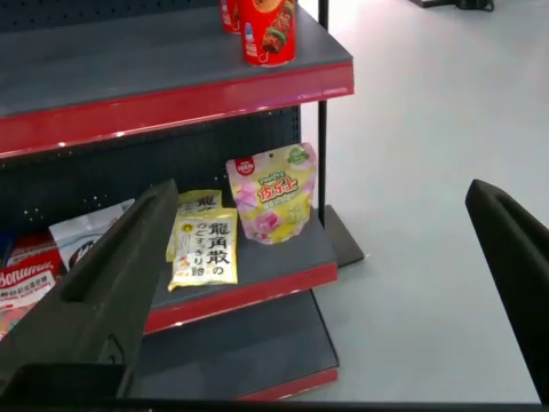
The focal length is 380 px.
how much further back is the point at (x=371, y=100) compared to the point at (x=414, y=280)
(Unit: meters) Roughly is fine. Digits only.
0.9
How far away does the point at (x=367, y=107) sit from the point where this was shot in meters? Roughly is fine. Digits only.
2.3
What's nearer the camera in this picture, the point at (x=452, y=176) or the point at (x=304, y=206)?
point at (x=304, y=206)
